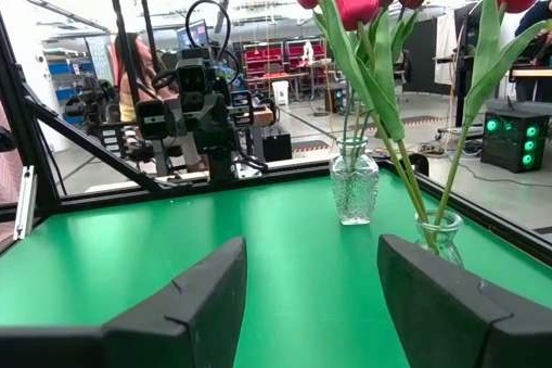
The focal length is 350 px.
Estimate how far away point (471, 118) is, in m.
0.302
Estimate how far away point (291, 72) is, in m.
5.077
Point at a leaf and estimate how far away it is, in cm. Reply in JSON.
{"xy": [485, 85], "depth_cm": 28.9}
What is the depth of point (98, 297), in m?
0.441
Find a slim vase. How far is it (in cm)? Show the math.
Location: (352, 166)
Edges: (332, 180), (377, 180)
Apparent size = 377 - 332 = 45 px
True size ~ 6.9 cm
Depth = focal length * true size / apparent size = 350 * 6.9 / 45 = 53.7 cm
